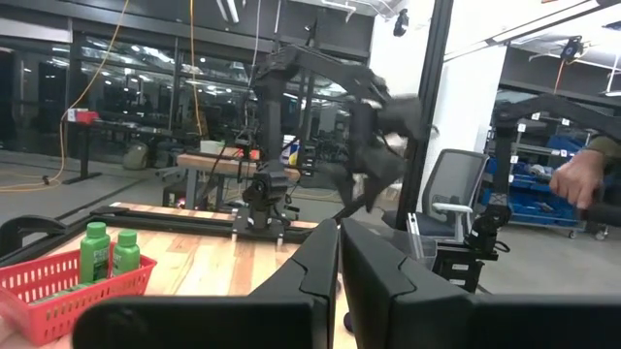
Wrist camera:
> For this image, is the point at column 69, row 93 less than 1.5 m away from the camera? Reply YES or NO.
NO
> Distance of the point at column 226, row 283 from the lens? Round it. Tell me briefly.
It's roughly 0.5 m from the lens.
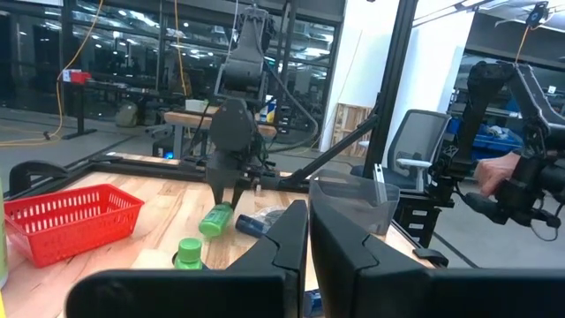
> For this image, is the point at column 143, row 34 less than 2 m away from the camera? Reply YES or NO.
NO
> Distance of the point at column 101, row 162 from the lens? Round it. Tell me briefly.
It's roughly 0.7 m from the lens.
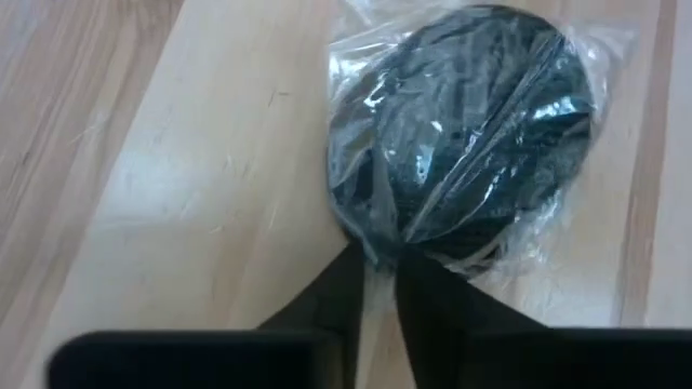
> For this image, is the point at column 207, row 47 less than 0.05 m away from the camera? Reply YES or NO.
NO
> Distance of the point at column 521, row 208 from the lens? Round it. Tell me briefly.
It's roughly 0.1 m from the lens.
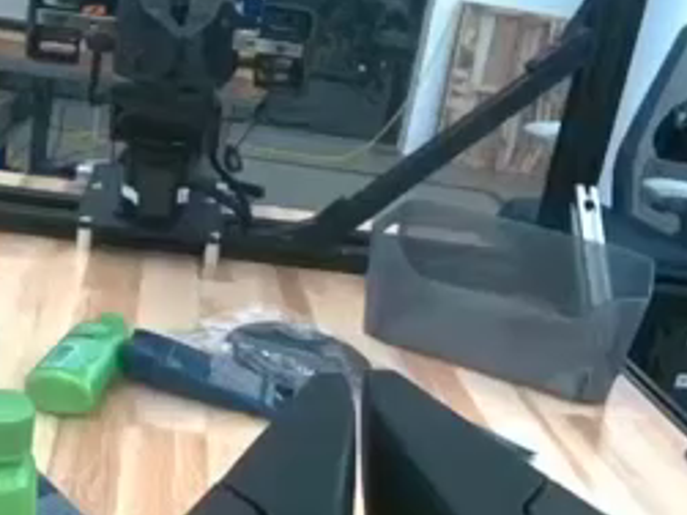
> For this image, is the point at column 20, row 302 less than 1 m away from the camera? Reply YES or NO.
YES
> Distance of the point at column 617, row 56 from the lens? Round it. Tell me briefly.
It's roughly 0.8 m from the lens.
